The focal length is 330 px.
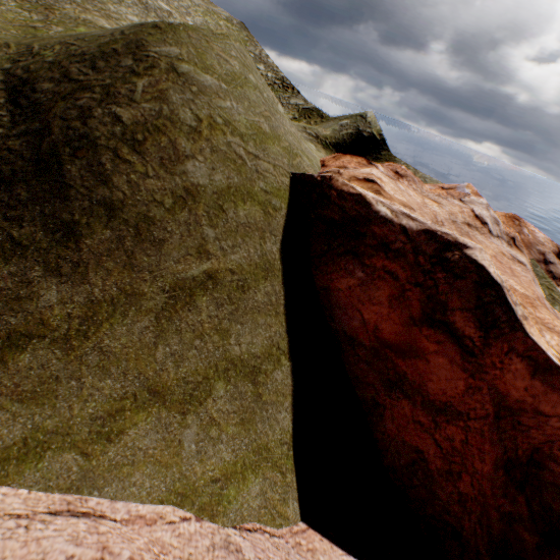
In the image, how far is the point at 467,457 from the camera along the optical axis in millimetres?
13102

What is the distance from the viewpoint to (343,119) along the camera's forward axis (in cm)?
3592

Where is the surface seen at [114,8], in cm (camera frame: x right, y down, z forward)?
(-1637, -2679, 3209)

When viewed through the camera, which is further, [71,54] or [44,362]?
[71,54]

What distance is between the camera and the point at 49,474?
9.07 meters

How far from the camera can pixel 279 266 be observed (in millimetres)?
15591

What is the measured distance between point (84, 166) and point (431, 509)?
20.0m

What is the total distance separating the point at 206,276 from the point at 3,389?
7308 millimetres

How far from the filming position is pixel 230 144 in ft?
51.9

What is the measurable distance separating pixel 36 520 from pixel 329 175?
16723mm

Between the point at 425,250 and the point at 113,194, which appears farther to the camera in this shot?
the point at 425,250

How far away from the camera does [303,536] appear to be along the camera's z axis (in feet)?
38.0

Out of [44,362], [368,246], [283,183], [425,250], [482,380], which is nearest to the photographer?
[44,362]

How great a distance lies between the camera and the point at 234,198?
15065 millimetres

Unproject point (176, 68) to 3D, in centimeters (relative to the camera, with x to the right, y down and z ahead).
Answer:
(-501, -1021, 1573)

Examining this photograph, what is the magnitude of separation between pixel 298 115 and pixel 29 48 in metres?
28.4

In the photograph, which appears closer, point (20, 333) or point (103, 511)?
point (103, 511)

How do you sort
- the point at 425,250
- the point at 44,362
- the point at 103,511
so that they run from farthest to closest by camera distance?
1. the point at 425,250
2. the point at 44,362
3. the point at 103,511

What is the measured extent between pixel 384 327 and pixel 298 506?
8.03m

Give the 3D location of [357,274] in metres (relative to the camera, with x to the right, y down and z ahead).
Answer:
(3.72, -0.27, 15.70)

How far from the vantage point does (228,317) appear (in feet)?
44.0

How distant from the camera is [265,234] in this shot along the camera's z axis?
15.6 m

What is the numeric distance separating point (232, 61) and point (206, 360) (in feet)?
53.5
